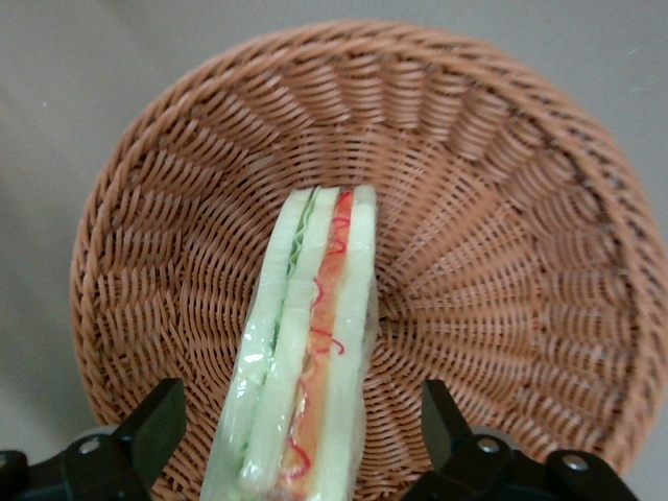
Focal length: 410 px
Straight-line range from the fingertips to the sandwich near (314, 344): 1.7 cm.
